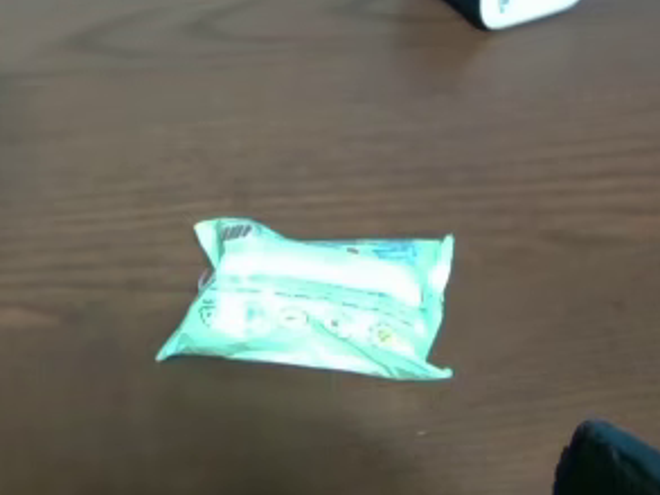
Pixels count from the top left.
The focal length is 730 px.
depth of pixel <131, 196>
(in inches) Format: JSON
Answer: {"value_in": 15.4}
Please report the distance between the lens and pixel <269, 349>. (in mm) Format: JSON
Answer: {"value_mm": 319}
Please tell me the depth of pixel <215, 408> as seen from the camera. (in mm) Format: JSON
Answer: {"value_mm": 310}
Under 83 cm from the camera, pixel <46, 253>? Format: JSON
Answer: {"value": true}
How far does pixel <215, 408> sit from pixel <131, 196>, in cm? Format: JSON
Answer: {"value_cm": 13.9}
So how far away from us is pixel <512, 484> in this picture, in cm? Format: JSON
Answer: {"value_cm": 29.8}
